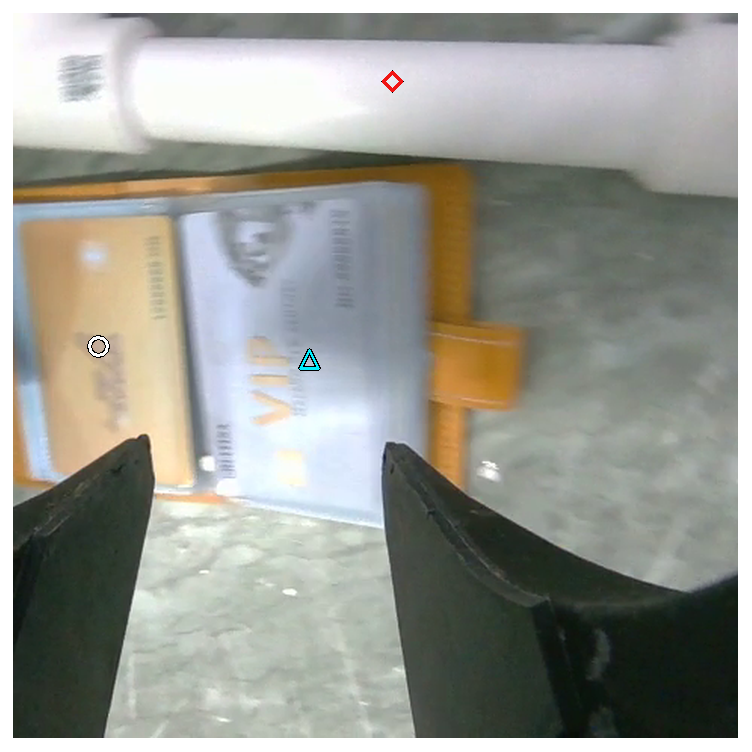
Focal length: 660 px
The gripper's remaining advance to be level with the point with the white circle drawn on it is 2.3 inches.
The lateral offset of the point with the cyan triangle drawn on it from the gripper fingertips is 0.4 inches right.
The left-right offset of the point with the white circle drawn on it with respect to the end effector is 2.2 inches left.
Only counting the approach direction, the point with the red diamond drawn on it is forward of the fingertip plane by 2.5 inches.
